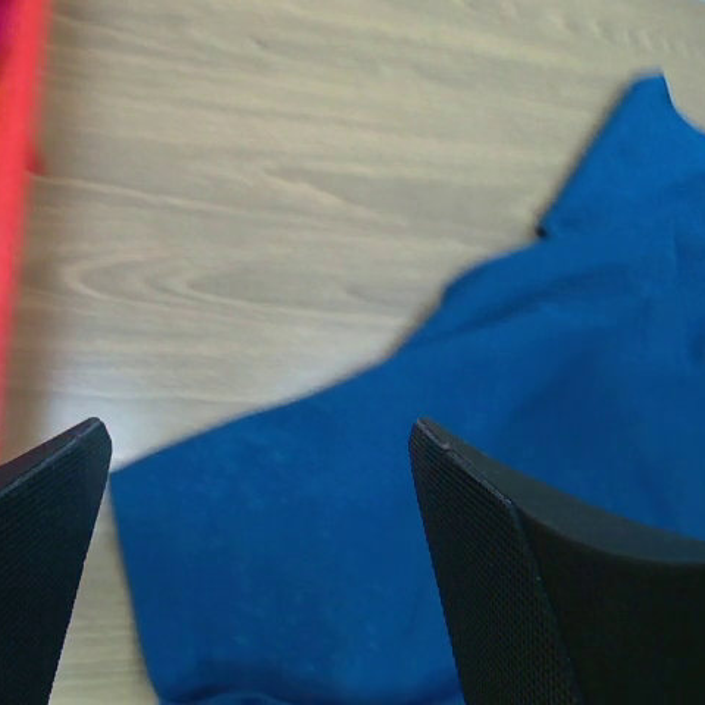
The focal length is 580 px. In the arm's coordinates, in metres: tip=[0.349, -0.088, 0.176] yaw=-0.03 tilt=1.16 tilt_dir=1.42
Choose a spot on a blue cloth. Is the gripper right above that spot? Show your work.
Blue cloth: at (585, 359)
Where the gripper would land: (185, 474)
Gap right in the picture ≈ 0.256 m
Gap up in the picture ≈ 0.079 m
Picture right, in the arm's axes = (cos(yaw), sin(yaw)) = (cos(-0.03), sin(-0.03)) = (1.000, -0.030)
Picture up, in the arm's axes = (-sin(yaw), cos(yaw)) = (0.030, 1.000)
Move = gap right × picture right + gap up × picture up = 0.256 × (1.000, -0.030) + 0.079 × (0.030, 1.000) = (0.258, 0.071) m
Goal = tip + move = (0.349, -0.088) + (0.258, 0.071) = (0.607, -0.017) m
Distance to move = √(0.258² + 0.071²) = 0.268 m
Lined up (within 0.02 m)? 0.268 ≥ 0.02, so no
